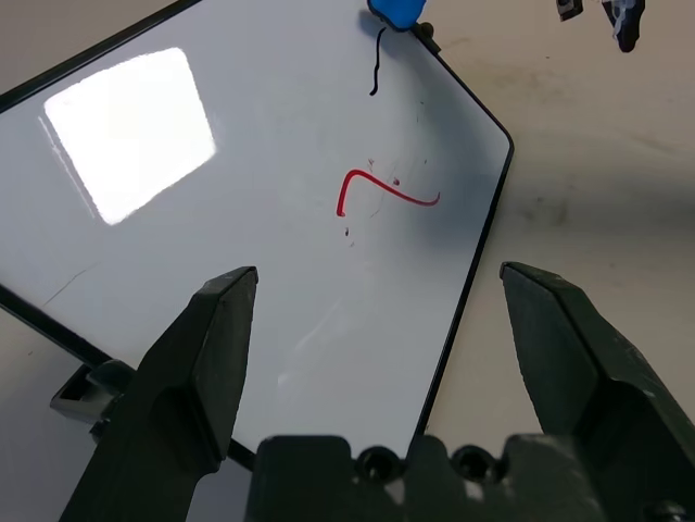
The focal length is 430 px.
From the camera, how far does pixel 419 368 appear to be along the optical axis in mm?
204

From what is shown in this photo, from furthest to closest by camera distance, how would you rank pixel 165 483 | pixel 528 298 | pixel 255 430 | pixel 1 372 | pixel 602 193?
pixel 602 193
pixel 1 372
pixel 255 430
pixel 528 298
pixel 165 483

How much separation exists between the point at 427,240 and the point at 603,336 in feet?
0.515

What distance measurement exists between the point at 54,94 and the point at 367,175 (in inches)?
5.49

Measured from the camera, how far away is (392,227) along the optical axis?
22.6cm

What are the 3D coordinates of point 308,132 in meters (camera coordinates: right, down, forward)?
(-0.020, -0.066, 0.216)

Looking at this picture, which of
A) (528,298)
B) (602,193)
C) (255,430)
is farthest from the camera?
(602,193)

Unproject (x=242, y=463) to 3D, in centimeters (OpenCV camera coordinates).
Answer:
(-3.6, 6.8, 14.6)

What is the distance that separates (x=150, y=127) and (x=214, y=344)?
0.115m

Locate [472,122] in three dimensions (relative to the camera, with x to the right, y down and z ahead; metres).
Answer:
(0.091, -0.103, 0.311)

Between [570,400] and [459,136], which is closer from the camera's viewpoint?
[570,400]

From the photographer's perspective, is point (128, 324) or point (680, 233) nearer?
point (128, 324)

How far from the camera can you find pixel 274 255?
0.180m

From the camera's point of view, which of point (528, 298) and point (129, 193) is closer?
point (528, 298)

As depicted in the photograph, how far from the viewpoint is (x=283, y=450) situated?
6.2cm

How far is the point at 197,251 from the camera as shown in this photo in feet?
0.530

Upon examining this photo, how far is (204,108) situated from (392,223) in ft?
0.348

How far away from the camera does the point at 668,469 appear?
65mm

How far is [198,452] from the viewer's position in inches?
3.38

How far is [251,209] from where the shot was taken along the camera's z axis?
0.595ft

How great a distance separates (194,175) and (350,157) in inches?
3.38

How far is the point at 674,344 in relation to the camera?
0.217 meters

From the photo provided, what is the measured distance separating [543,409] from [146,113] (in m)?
0.170
